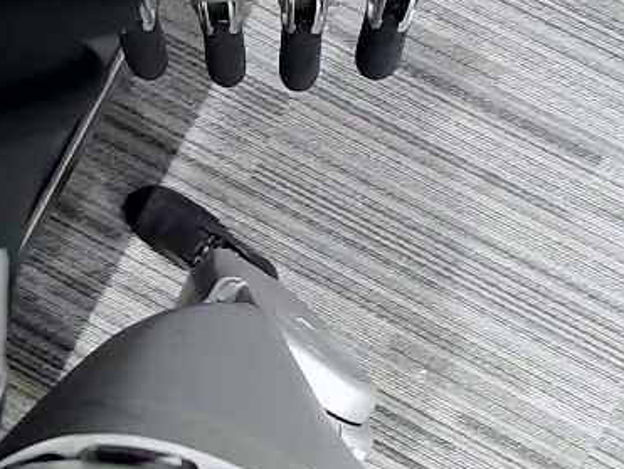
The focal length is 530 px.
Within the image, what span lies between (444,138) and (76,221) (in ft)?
1.357

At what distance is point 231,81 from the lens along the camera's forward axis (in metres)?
0.180

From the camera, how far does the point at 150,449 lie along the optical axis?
0.102 metres

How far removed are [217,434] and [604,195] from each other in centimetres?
59.4

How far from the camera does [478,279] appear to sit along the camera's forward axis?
59.2 centimetres

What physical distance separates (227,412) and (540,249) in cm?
54.0

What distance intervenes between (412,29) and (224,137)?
0.783 feet

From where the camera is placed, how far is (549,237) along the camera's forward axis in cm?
59.6

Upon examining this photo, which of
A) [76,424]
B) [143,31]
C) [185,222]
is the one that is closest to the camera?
[76,424]

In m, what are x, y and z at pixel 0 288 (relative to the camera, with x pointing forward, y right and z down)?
(0.074, -0.045, 0.008)

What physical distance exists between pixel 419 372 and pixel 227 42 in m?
0.495

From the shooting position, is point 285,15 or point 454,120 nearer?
point 285,15

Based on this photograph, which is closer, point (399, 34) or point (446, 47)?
point (399, 34)

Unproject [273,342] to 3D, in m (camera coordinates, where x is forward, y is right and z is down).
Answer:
(0.193, -0.014, 0.039)

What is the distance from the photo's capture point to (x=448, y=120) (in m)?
0.589

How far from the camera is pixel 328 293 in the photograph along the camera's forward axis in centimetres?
58.1

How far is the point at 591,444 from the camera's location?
0.600 meters

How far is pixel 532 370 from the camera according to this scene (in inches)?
23.47

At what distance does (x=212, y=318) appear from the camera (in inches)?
7.22

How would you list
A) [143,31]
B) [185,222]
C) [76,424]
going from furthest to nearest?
[185,222] → [143,31] → [76,424]

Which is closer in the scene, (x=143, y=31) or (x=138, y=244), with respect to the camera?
(x=143, y=31)

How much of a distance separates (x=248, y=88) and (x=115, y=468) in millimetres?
521

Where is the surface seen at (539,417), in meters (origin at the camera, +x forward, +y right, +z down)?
(0.597, 0.237, 0.192)
